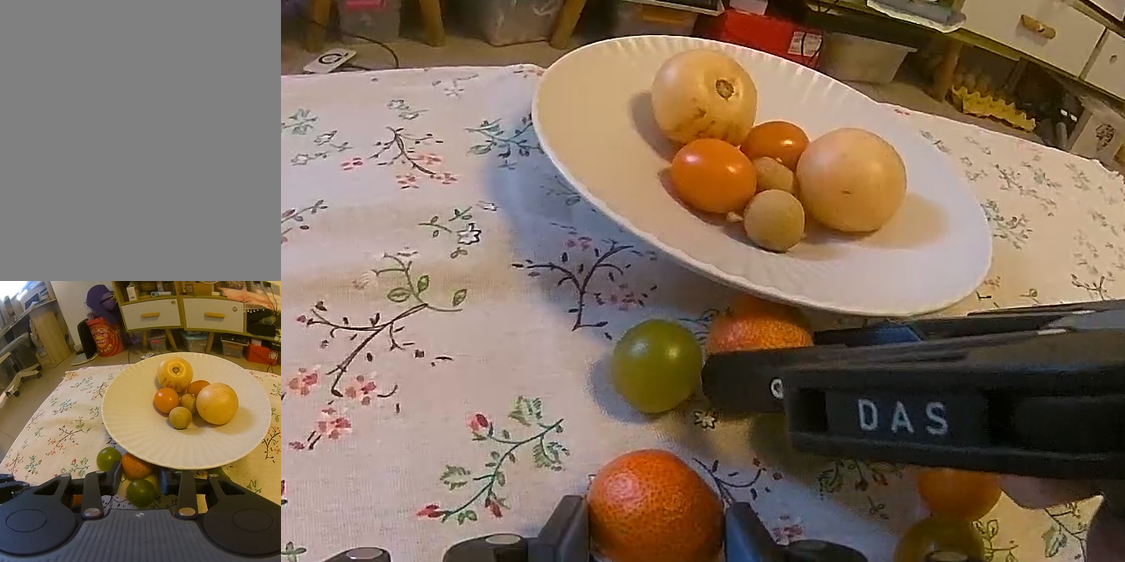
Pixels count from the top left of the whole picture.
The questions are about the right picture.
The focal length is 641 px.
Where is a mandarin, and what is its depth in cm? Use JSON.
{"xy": [655, 514], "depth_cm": 14.6}
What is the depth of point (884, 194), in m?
0.257
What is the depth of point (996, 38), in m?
1.115
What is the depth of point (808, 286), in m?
0.214
